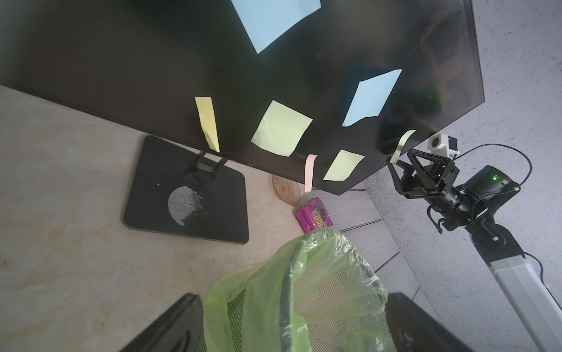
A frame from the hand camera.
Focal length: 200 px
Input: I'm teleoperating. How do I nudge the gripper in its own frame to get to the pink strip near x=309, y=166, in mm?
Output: Move the gripper 49 mm to the right, 66 mm down and 310 mm forward.
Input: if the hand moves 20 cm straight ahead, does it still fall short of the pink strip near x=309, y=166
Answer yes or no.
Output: Yes.
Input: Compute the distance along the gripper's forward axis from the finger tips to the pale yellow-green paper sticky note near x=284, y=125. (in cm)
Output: 25.1 cm ahead.
